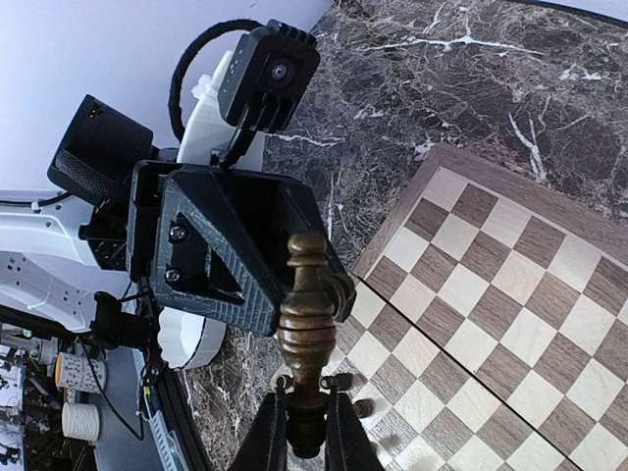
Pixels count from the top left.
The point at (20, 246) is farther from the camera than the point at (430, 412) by 37 mm.
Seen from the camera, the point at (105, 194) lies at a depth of 201 mm.
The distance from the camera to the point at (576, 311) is 166 mm.
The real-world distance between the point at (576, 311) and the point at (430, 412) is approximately 124 mm.
